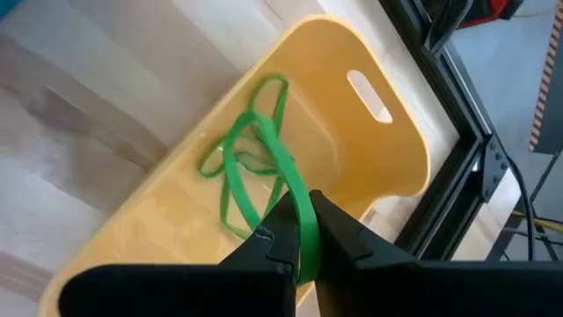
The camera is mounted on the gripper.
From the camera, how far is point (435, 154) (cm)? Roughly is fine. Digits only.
32
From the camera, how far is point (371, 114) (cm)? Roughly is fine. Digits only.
20
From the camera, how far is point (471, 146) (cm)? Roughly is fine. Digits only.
32
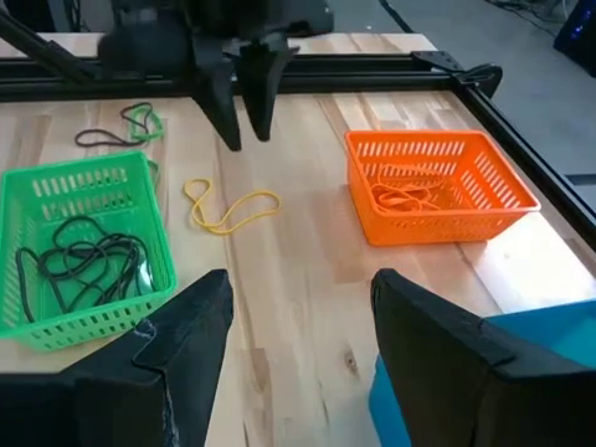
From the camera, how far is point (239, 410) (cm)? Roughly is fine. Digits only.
27
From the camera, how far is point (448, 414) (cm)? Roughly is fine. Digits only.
7
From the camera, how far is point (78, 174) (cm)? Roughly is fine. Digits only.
33
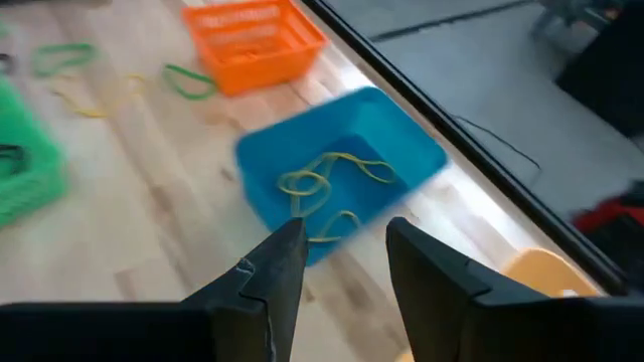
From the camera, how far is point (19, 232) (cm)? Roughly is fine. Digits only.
27
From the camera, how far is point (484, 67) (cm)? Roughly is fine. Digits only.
214
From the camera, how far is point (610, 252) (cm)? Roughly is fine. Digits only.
128
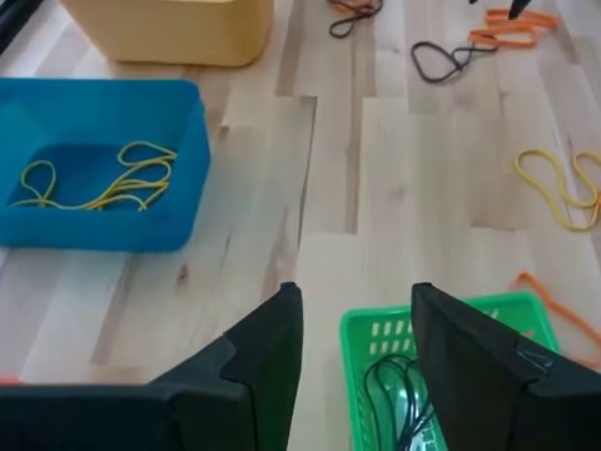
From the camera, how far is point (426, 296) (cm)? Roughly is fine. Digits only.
9
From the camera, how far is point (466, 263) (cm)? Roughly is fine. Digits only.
29
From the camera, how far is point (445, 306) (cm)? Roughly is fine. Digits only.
9
